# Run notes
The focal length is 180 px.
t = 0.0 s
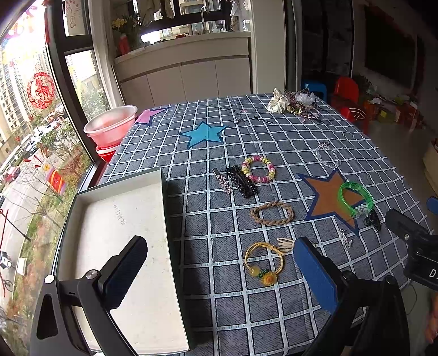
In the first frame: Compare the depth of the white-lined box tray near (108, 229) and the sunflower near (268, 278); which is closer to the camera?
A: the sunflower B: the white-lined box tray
A
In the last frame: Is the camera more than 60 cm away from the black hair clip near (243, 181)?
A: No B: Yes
A
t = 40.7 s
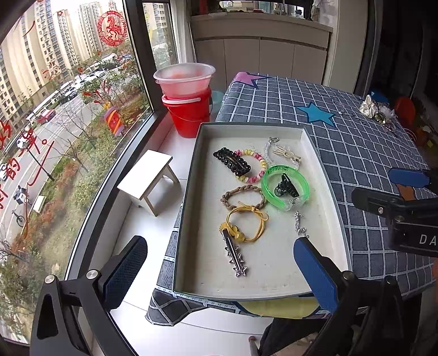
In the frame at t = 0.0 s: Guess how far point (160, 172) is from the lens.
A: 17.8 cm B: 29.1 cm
B
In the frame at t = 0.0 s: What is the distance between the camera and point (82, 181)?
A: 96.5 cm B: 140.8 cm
A
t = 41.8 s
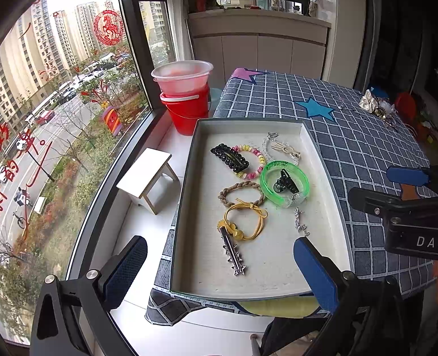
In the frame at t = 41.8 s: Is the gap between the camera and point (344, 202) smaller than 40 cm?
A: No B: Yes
B
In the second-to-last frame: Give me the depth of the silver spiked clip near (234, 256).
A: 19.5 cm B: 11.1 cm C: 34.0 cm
A
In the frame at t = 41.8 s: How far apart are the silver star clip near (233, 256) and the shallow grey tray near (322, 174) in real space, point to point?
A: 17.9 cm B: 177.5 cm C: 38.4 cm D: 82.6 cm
A
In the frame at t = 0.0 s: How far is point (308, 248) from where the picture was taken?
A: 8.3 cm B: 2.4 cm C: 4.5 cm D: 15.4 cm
A
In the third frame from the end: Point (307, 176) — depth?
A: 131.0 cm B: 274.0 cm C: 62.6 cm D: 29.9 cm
D
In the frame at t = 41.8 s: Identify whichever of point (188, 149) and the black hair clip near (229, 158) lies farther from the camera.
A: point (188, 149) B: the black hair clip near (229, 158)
A
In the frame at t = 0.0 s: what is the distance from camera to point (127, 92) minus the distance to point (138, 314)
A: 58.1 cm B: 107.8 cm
B
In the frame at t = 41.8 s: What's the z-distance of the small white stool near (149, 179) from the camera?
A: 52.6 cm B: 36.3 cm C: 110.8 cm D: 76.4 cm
D
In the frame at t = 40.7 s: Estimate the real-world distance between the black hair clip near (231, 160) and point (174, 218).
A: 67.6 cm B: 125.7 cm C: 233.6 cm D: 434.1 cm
A
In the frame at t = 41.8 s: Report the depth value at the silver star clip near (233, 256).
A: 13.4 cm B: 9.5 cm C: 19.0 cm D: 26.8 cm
C
